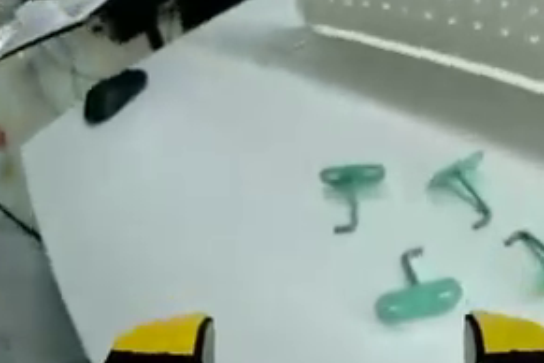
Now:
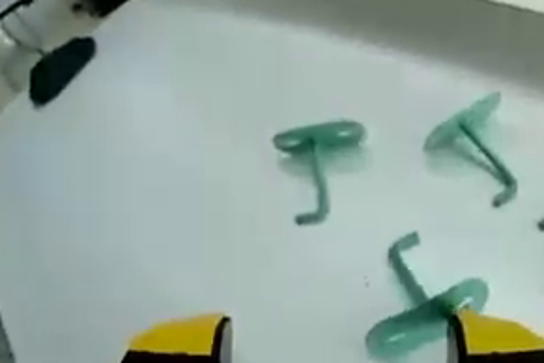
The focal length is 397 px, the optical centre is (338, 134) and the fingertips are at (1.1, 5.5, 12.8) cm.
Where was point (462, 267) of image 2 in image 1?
[445, 270]
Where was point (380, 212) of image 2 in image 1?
[393, 228]
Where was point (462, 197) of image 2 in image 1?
[452, 221]
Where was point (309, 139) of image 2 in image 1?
[346, 175]
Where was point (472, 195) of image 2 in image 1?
[459, 220]
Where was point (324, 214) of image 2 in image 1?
[354, 226]
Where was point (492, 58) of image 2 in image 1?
[493, 128]
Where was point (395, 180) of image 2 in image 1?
[405, 207]
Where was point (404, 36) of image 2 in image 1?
[419, 103]
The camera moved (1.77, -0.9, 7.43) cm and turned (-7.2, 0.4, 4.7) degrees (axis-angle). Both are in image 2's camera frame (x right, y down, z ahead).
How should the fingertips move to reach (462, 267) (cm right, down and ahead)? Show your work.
Match in image 1: (445, 270)
Lens distortion: large, but it has little effect on this depth
Corrected for the turn = (445, 270) rotated by (7.2, -0.4, -4.7) degrees = (447, 207)
Disparity in y = 207 − 267 = -60 px
Pixels from centre = 207 − 134 = 73 px
Depth = (focal length × move down − pixels from centre × move ahead) / disparity = (397 × (-0.9) − 73 × 7.43) / (-60) = (-357.3 − 542.39) / (-60) = -899.69 / (-60) = 15.0 cm
Right of the camera ≈ 5.1 cm
Down from the camera ≈ 5.4 cm
Offset = (right, down, depth) − fingertips = (5.1, 5.4, 15.0) − (1.1, 5.5, 12.8) = (4.0, -0.1, 2.2) cm
Is that point where the fingertips would close? no
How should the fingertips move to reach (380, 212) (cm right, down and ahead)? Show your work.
Match in image 1: (393, 228)
Lens distortion: small
Corrected for the turn = (393, 228) rotated by (7.2, -0.4, -4.7) degrees = (394, 172)
Disparity in y = 172 − 212 = -40 px
Pixels from centre = 172 − 134 = 38 px
Depth = (focal length × move down − pixels from centre × move ahead) / disparity = (397 × (-0.9) − 38 × 7.43) / (-40) = (-357.3 − 282.34) / (-40) = -639.64 / (-40) = 16.0 cm
Right of the camera = (x − centre x) × depth / focal length = (380 − 338) × 16.0 / 397 = 1.7 cm
Down from the camera = (y − centre y) × depth / focal length = (212 − 134) × 16.0 / 397 = 3.1 cm
Offset = (right, down, depth) − fingertips = (1.7, 3.1, 16.0) − (1.1, 5.5, 12.8) = (0.6, -2.4, 3.2) cm
Is that point where the fingertips would close? no
